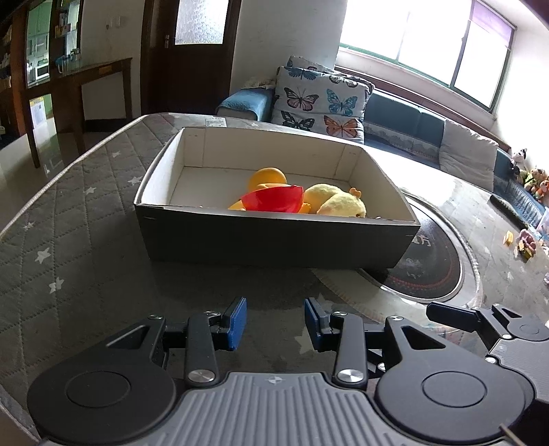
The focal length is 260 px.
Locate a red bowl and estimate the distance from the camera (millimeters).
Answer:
[274,202], 217 millimeters

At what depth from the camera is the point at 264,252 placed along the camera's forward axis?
0.238 metres

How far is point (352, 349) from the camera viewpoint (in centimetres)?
7.4

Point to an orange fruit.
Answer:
[267, 177]

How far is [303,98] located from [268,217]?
59.81 inches

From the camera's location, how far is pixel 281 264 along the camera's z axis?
255 mm

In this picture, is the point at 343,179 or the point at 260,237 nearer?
the point at 260,237

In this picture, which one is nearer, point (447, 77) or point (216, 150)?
point (216, 150)

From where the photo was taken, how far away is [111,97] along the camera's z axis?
179.5 centimetres

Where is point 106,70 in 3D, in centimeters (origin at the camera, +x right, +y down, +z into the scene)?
(-137.1, -136.4, 134.9)

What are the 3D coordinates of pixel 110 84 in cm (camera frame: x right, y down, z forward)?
(-158.5, -147.9, 169.4)

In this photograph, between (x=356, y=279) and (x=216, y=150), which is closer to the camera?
(x=356, y=279)

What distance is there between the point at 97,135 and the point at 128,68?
0.778m

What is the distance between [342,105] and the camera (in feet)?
4.694

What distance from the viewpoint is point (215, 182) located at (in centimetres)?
34.5

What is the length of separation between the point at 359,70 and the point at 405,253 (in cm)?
243.8

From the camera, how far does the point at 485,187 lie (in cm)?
156.3

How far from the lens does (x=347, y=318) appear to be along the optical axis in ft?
0.326

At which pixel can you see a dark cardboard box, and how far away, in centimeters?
(274,240), 22.7 centimeters

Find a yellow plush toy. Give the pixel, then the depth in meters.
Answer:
(337, 204), 0.258 meters

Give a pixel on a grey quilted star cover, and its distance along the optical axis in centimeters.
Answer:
(68,220), 25.8 centimeters

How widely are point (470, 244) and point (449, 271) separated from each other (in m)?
0.120
